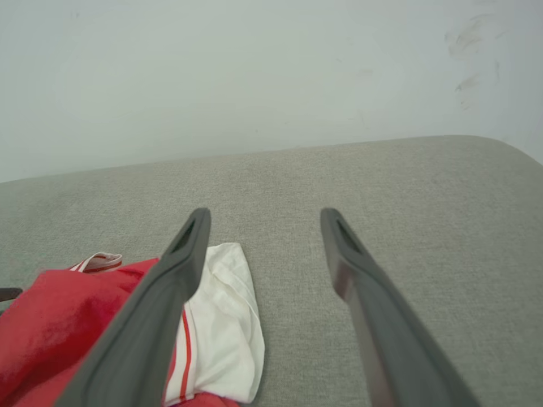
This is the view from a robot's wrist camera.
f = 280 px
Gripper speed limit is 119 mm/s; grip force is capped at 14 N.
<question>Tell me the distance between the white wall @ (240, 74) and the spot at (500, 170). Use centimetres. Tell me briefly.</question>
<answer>I get 46.5 cm.</answer>
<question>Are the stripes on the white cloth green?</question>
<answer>No, they're red.</answer>
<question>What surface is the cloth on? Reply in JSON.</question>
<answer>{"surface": "grey, fabric-like surface"}</answer>
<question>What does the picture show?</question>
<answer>A gripper's two grey fingers reach over a grey fabric-like surface with a bunched red and white garment on the left, against a pale wall.</answer>
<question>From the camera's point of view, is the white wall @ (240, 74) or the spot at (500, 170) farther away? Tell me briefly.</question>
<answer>The white wall @ (240, 74) is further away.</answer>
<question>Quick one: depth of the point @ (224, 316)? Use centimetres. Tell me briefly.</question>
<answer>Approximately 22.5 cm.</answer>
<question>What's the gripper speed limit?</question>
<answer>The gripper speed limit is 119 mm/s.</answer>
